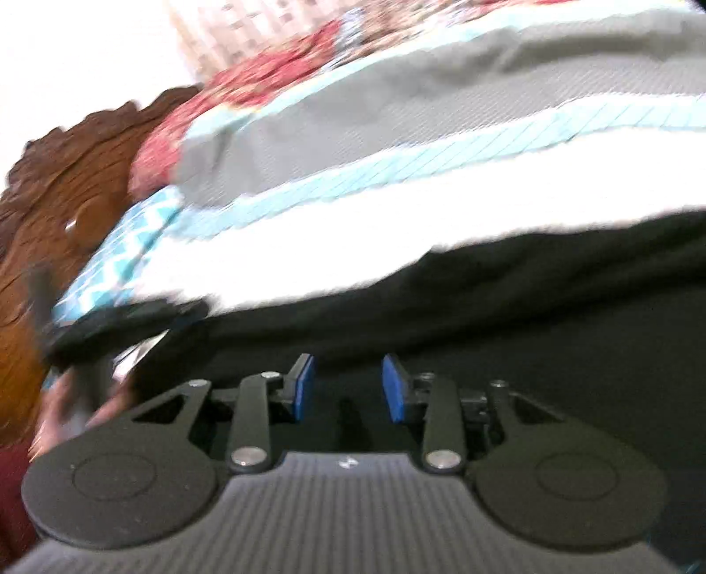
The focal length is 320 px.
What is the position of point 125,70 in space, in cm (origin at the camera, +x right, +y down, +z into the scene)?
(-104.0, -101.4, 105.0)

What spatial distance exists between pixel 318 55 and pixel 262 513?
1.266 m

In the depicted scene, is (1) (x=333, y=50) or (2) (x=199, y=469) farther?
(1) (x=333, y=50)

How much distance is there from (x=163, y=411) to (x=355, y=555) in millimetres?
64

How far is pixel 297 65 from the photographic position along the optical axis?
101.2cm

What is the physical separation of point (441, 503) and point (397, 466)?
13 millimetres

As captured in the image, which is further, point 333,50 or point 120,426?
point 333,50

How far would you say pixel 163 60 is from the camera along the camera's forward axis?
3.969ft

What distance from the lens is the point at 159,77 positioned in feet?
3.940

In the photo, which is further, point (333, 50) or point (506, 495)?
point (333, 50)

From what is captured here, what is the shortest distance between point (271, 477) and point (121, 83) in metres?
1.710

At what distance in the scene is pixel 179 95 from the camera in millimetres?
1239

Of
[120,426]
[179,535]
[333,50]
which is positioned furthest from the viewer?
[333,50]

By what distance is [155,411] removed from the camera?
73 millimetres

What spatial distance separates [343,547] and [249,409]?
4.7cm

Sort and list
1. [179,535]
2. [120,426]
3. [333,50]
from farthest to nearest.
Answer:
1. [333,50]
2. [120,426]
3. [179,535]

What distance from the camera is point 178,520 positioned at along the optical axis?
0.036 meters

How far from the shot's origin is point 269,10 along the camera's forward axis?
111.2cm

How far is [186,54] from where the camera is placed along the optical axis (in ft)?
4.257

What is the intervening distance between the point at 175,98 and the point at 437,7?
118.7 centimetres

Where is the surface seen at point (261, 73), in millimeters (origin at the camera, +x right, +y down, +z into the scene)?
(-332, -835, 1081)

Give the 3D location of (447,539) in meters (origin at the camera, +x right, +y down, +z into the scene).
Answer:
(0.015, 0.037, 0.036)

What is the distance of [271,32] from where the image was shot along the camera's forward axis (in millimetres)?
1211
